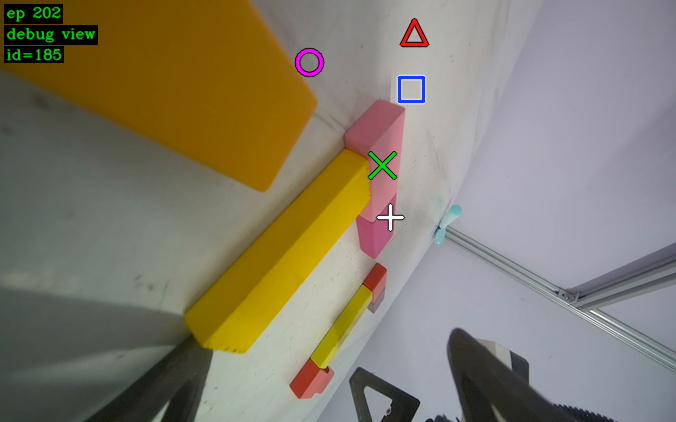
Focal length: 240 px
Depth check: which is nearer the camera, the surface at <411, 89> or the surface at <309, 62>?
The surface at <309, 62>, by the look of it.
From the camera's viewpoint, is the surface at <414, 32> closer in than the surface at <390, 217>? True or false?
True.
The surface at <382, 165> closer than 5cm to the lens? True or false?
False.
